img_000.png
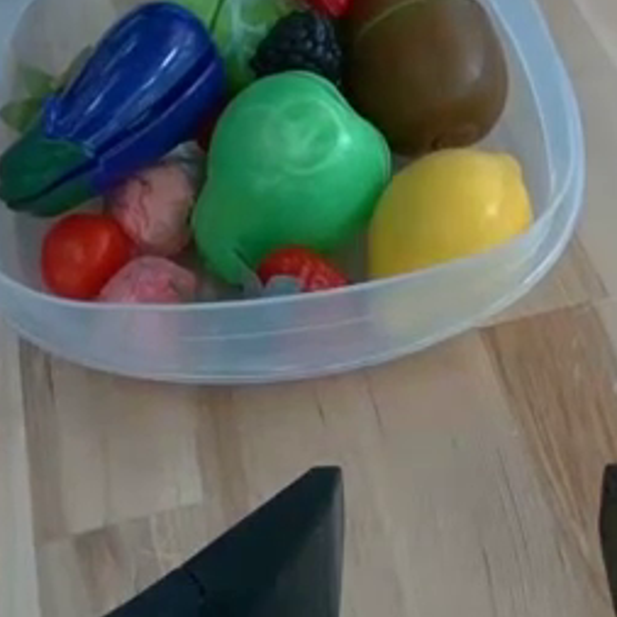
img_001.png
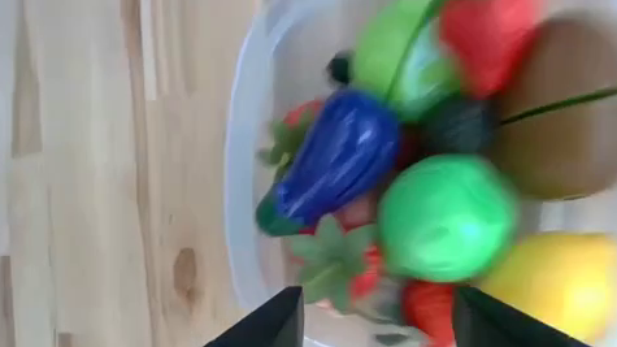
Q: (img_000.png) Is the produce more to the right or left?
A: right
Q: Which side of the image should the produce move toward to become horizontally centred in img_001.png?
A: left
